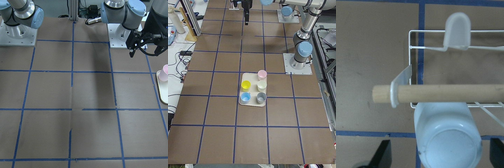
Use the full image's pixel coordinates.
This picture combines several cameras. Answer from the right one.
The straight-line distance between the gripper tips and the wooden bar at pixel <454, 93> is 7 cm.
